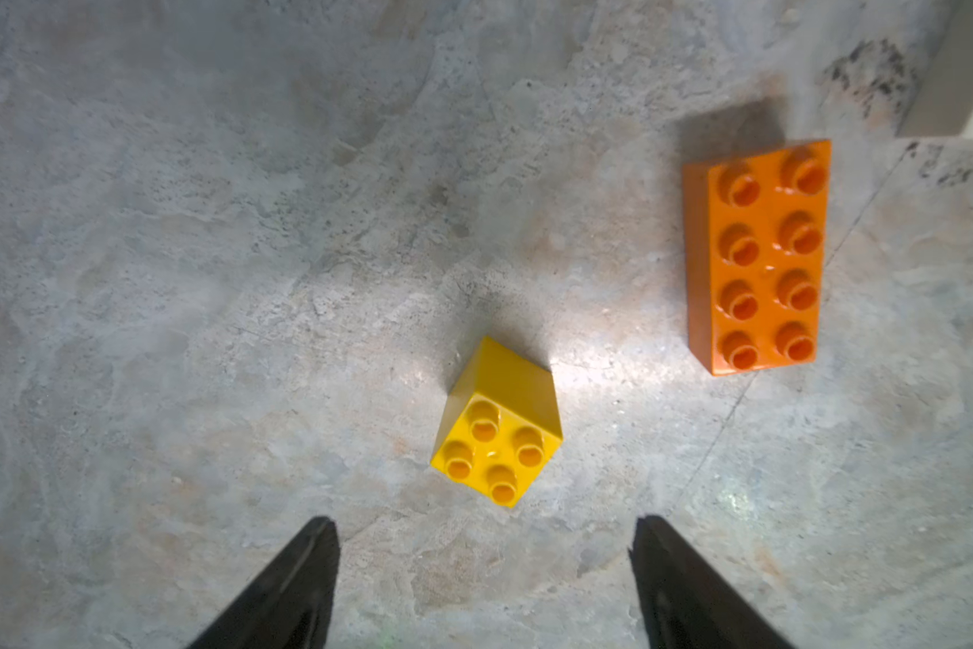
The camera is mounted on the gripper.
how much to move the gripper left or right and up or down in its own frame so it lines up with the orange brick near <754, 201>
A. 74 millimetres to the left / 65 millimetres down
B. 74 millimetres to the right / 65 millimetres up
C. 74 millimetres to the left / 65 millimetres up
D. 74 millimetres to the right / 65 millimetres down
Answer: B.
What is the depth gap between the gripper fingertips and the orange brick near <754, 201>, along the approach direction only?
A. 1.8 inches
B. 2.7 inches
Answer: A.
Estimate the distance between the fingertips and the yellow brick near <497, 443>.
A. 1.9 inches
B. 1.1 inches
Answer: B.
